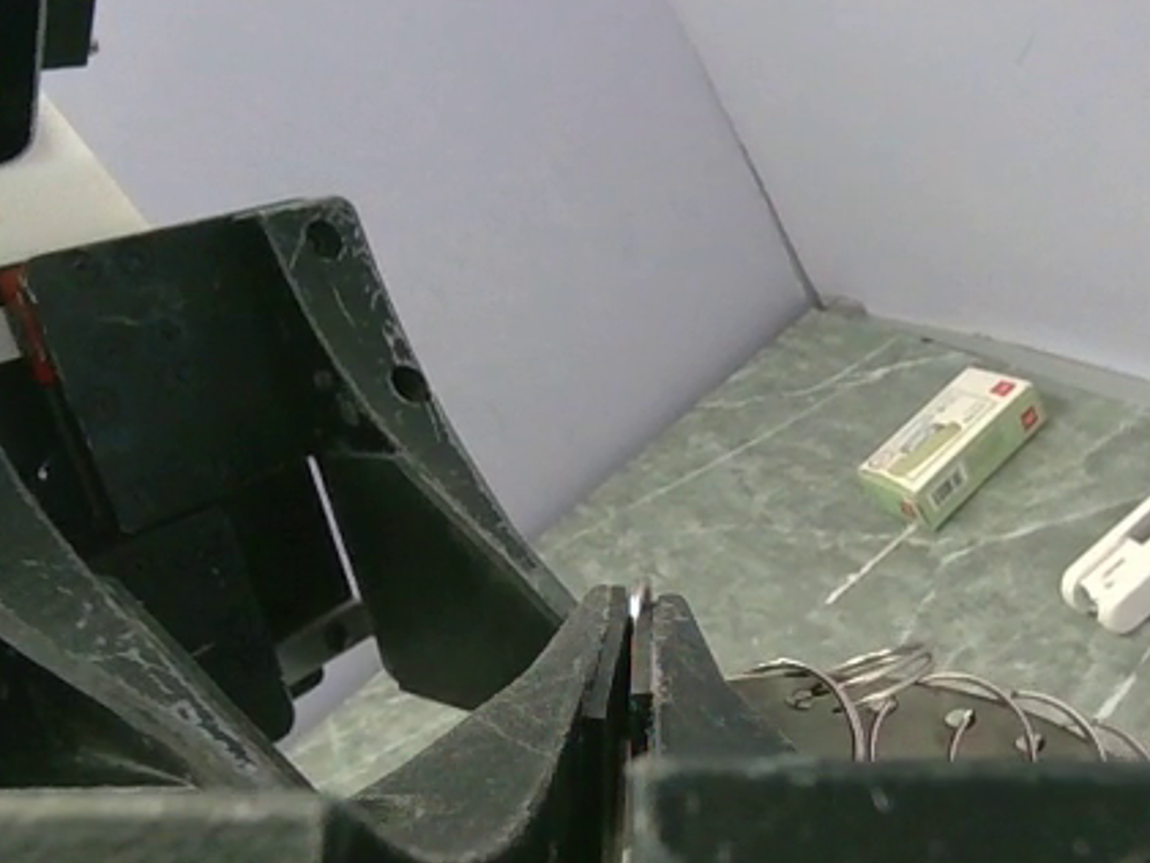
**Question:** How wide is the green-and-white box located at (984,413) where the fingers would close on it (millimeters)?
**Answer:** roughly 58 mm

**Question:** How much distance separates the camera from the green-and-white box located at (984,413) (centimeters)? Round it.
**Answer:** roughly 67 cm

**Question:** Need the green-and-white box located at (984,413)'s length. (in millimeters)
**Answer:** roughly 117 mm

